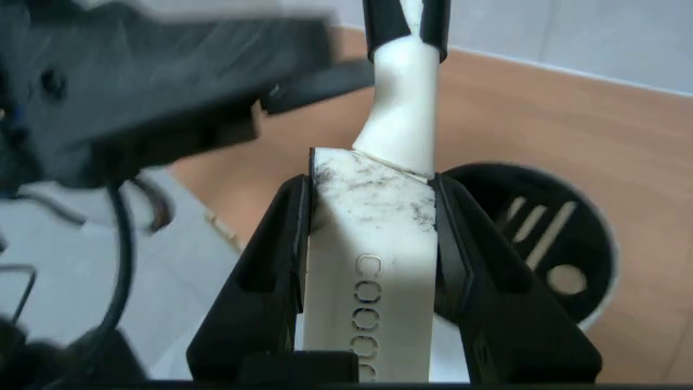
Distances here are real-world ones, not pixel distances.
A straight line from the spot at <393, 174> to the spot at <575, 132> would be 570 mm long.
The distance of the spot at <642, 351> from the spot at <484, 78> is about 513 mm.
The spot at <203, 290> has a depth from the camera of 1284 mm.
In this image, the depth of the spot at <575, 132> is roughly 566 mm.
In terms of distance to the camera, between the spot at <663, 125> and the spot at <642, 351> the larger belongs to the spot at <663, 125>.
